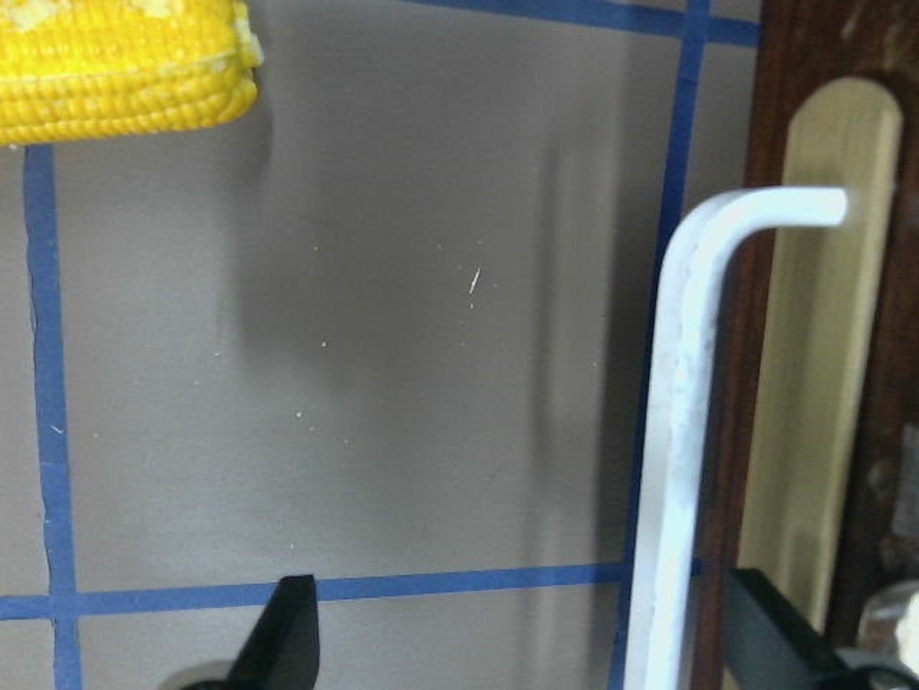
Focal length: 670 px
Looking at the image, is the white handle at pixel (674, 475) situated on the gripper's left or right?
Pretty sure it's right.
